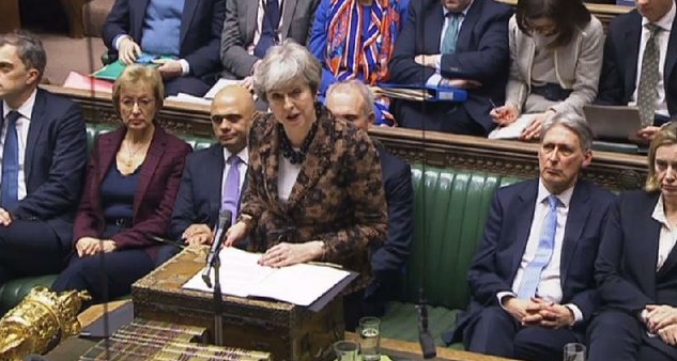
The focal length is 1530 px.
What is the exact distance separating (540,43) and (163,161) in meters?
1.38

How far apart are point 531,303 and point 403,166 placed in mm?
648

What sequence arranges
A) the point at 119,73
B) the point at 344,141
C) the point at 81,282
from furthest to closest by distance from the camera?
the point at 119,73 > the point at 81,282 > the point at 344,141

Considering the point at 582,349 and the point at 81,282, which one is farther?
the point at 81,282

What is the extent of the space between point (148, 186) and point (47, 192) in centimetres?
37

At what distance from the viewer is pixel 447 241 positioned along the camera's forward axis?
4.89 metres

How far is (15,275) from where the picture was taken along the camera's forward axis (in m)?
5.15

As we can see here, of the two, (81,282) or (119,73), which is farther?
(119,73)

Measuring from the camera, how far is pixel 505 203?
4632mm

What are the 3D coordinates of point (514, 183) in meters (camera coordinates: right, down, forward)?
(0.55, 0.01, 4.76)

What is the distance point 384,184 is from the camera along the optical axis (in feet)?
15.6

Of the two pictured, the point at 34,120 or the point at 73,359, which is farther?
the point at 34,120

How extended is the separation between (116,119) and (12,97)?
38 cm

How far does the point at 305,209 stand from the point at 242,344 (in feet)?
1.83

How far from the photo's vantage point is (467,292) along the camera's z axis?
4.87 metres

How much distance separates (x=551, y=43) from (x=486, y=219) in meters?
0.81

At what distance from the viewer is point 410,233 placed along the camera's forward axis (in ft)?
15.7

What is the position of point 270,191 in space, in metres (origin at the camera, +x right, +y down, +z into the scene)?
(-0.19, 0.03, 4.19)

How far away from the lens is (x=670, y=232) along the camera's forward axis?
441 cm

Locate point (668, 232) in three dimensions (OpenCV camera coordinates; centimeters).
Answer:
(95, 15, 441)

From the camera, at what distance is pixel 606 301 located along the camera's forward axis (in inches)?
173

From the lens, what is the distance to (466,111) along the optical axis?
547 cm

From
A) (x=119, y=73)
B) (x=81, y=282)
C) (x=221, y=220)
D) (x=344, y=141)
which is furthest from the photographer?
(x=119, y=73)
